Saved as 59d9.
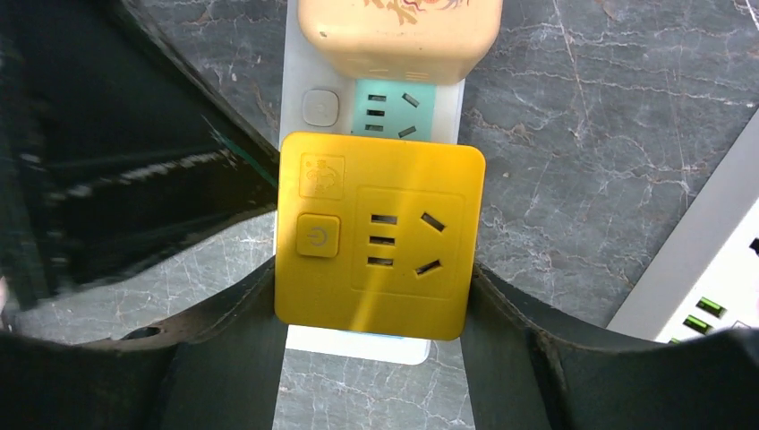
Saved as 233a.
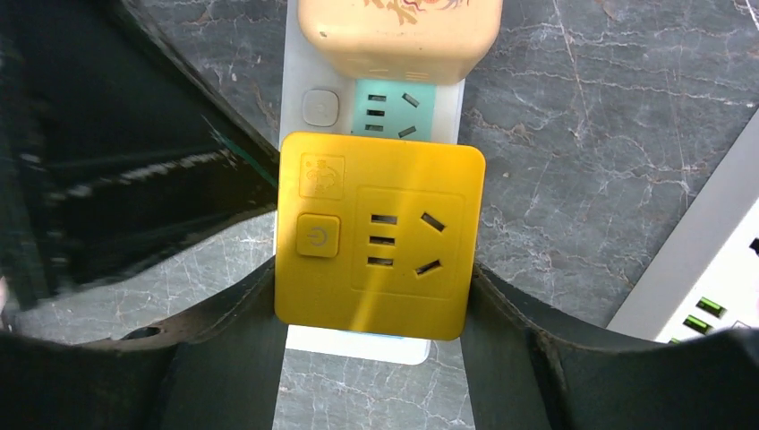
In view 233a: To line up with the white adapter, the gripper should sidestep right.
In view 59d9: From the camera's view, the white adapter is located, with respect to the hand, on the right.
